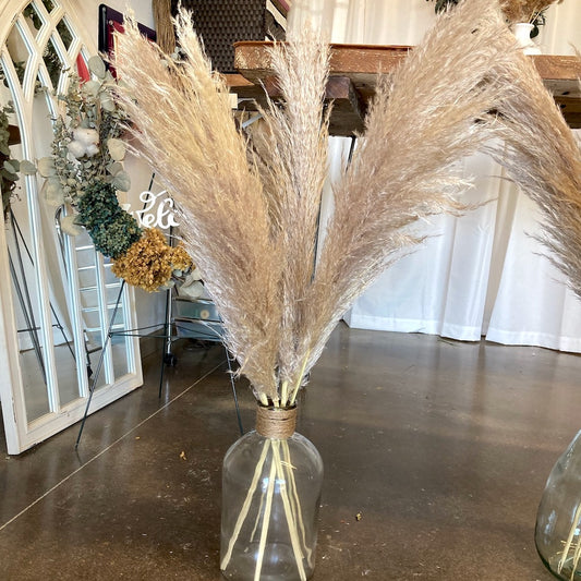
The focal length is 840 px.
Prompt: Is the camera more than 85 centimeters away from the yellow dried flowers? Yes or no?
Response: yes

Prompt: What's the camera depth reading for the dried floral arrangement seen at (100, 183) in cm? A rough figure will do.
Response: 210 centimeters

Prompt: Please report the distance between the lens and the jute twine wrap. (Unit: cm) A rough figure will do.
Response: 146 centimeters

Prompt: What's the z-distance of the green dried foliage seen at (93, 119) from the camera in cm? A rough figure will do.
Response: 210 centimeters

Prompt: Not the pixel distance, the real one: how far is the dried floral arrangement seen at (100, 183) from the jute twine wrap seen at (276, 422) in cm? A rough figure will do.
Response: 93 centimeters

